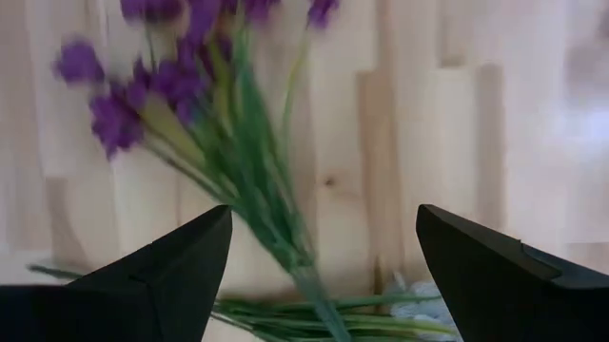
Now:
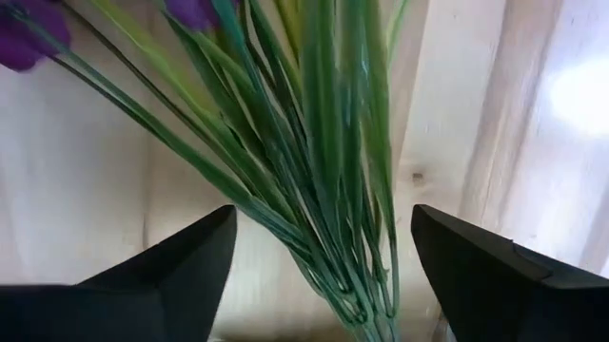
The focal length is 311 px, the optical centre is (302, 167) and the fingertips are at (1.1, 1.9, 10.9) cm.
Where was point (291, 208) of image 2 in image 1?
[246, 203]
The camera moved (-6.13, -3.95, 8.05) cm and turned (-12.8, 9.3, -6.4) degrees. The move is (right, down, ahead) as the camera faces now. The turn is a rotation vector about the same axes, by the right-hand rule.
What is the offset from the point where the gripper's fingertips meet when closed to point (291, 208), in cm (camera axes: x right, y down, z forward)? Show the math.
In image 1: (246, 203)
Lens distortion: small
Without the rotation = (246, 203) rotated by (12.8, -9.3, 6.4) degrees = (192, 124)
Shift in x = 192 - 291 = -99 px
Pixels from centre = 192 - 302 = -110 px
Depth = (focal length * move right - pixels from centre * move ahead) / shift = (311 * (-6.13) - (-110) * 8.05) / (-99) = (-1906.43 - (-885.5)) / (-99) = -1020.93 / (-99) = 10.3 cm
Right of the camera = (x - centre x) * depth / focal length = (291 - 302) * 10.3 / 311 = -0.4 cm
Down from the camera = (y - centre y) * depth / focal length = (208 - 167) * 10.3 / 311 = 1.4 cm
Offset = (right, down, depth) - fingertips = (-0.4, 1.4, 10.3) - (1.1, 1.9, 10.9) = (-1.5, -0.5, -0.6) cm
Between the fingers? yes
